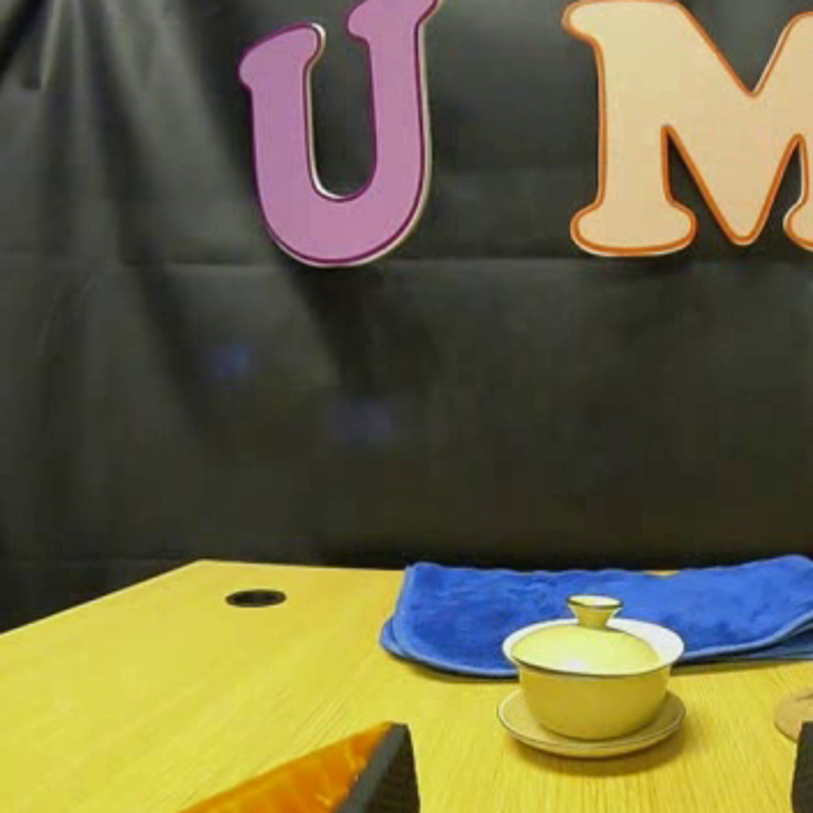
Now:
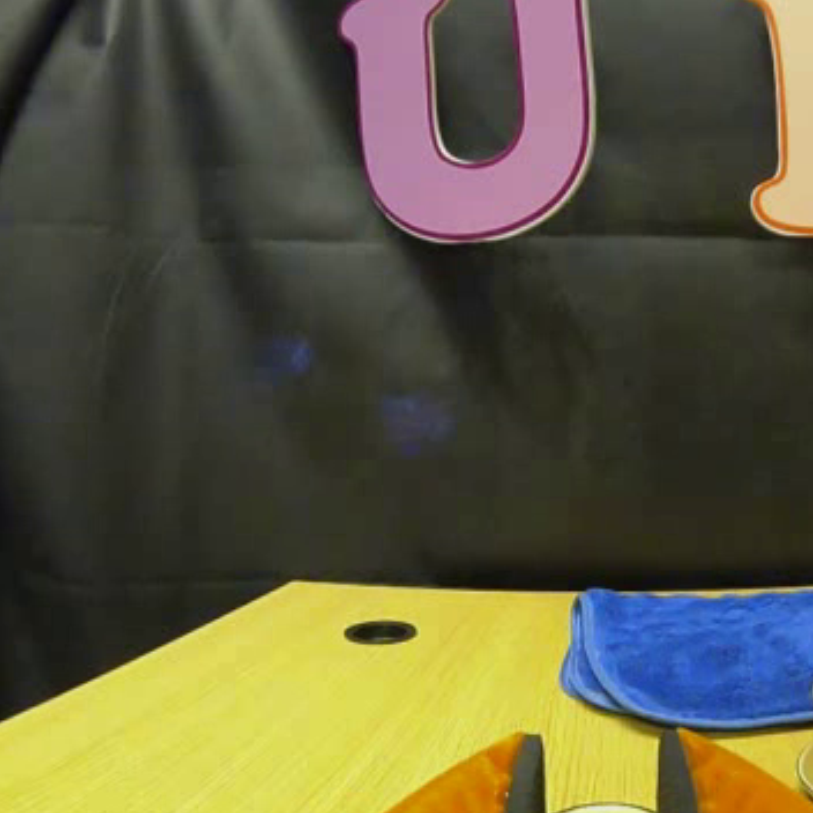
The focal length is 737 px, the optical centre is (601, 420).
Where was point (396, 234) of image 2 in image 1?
[283, 258]
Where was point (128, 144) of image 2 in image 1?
[60, 182]
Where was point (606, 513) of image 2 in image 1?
[456, 501]
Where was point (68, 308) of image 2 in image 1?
[11, 326]
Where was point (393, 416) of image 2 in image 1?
[278, 417]
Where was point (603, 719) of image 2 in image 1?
[399, 665]
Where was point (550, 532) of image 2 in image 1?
[415, 517]
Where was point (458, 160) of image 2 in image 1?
[329, 194]
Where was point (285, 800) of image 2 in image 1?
[138, 704]
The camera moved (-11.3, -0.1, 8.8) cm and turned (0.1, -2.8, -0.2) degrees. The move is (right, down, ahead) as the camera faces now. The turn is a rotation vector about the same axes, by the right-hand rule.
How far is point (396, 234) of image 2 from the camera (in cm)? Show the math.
Match in image 1: (283, 258)
Lens distortion: too large to triangulate
Estimated depth ~ 62.1 cm
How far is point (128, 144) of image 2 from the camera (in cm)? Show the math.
Match in image 1: (60, 182)
Lens distortion: too large to triangulate
Estimated depth ~ 54.5 cm
